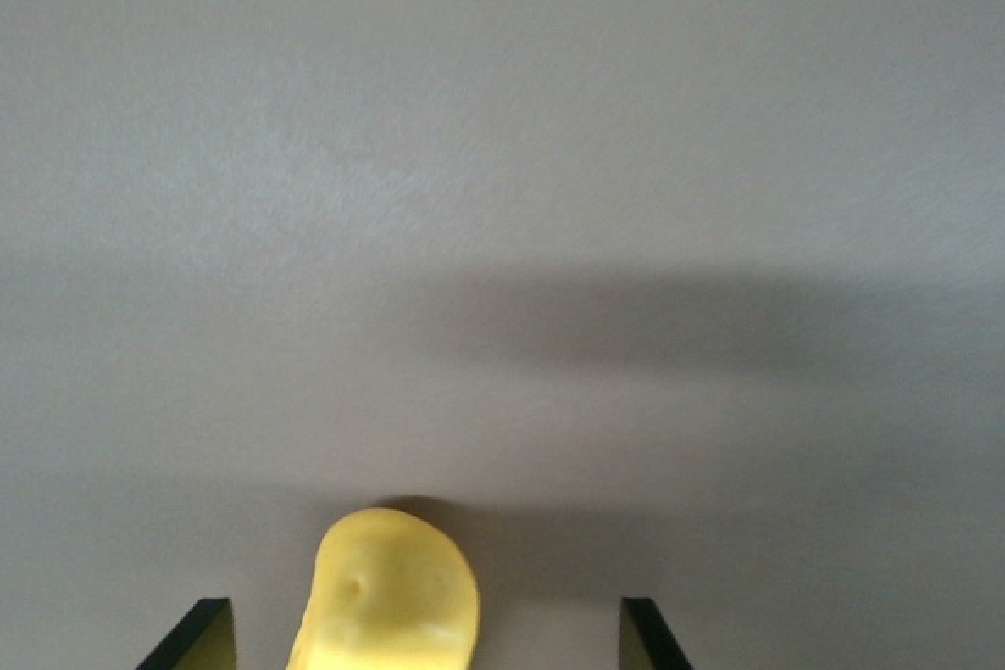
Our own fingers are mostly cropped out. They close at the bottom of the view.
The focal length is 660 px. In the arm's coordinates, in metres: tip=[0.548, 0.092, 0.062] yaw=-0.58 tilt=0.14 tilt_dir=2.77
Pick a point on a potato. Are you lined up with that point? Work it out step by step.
Potato: pixel (383, 647)
Spot straight below the gripper: (445, 598)
Gap right in the picture: about -0.016 m
Gap up in the picture: about -0.010 m
Picture right, in the arm's axes = (cos(yaw), sin(yaw)) = (cos(-0.58), sin(-0.58)) = (0.836, -0.548)
Picture up, in the arm's axes = (-sin(yaw), cos(yaw)) = (0.548, 0.836)
Move = gap right * picture right + gap up * picture up = -0.016 * (0.836, -0.548) + (-0.010) * (0.548, 0.836) = (-0.019, 0.000) m
New position = tip + move = (0.548, 0.092) + (-0.019, 0.000) = (0.529, 0.092) m
Length of the move = sqrt((-0.019)^2 + 0.000^2) = 0.019 m
Lined up (within 0.02 m)? 0.019 < 0.02, so yes
